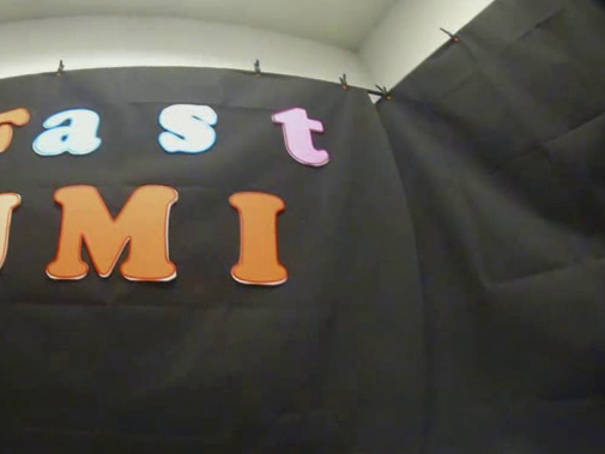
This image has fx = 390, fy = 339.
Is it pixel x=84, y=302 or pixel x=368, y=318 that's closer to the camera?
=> pixel x=84, y=302
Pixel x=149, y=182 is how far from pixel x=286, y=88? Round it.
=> 74 centimetres
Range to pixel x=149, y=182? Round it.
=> 116 centimetres
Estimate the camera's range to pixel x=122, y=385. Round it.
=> 89 centimetres
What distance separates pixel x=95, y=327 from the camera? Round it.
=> 93 centimetres
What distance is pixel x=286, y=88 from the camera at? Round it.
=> 151 centimetres
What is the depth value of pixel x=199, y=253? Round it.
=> 110 centimetres
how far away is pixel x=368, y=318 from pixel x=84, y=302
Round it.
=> 85 centimetres
